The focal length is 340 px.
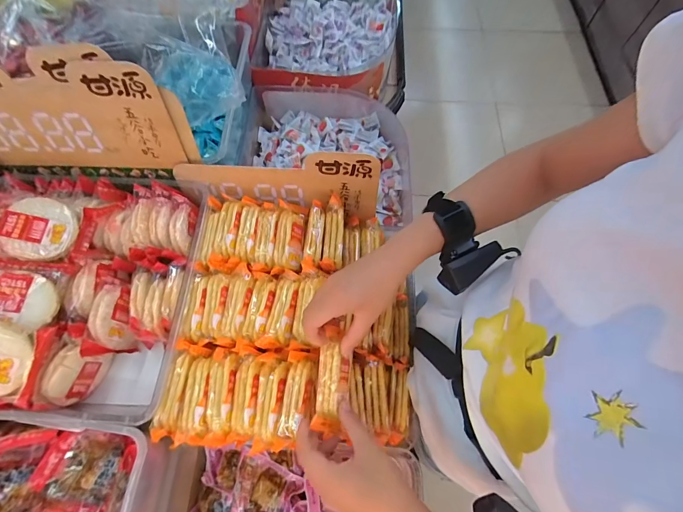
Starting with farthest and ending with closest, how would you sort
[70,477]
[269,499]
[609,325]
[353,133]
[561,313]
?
[353,133]
[269,499]
[70,477]
[561,313]
[609,325]

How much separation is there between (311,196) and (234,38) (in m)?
0.381

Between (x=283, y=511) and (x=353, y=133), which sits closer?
(x=283, y=511)

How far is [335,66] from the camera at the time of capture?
0.741 metres

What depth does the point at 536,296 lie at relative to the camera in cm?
22.0

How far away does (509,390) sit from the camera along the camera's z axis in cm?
22.4

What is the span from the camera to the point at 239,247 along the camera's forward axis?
0.433 meters

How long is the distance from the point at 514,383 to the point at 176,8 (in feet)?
2.441

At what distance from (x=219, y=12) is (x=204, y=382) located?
0.604 meters

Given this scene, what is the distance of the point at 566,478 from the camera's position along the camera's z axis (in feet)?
0.570

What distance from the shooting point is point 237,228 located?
1.484 feet

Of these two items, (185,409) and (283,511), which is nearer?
(185,409)

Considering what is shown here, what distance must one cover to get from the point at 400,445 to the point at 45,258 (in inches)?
18.55

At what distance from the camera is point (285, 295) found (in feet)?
1.344

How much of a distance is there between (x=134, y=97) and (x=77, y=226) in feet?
0.567

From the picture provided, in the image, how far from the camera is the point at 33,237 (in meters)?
0.390

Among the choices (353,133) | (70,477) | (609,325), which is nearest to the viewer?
(609,325)

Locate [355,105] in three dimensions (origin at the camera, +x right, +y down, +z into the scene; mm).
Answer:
(28, -296, 666)

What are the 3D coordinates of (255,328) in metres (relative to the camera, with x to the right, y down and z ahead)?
(-0.101, 0.084, 0.397)

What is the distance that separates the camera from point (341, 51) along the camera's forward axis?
754 mm

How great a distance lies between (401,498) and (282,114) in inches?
26.61

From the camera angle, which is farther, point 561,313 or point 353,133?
point 353,133

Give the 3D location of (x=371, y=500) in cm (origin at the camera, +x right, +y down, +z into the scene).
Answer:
(2.6, 21.2, 29.4)
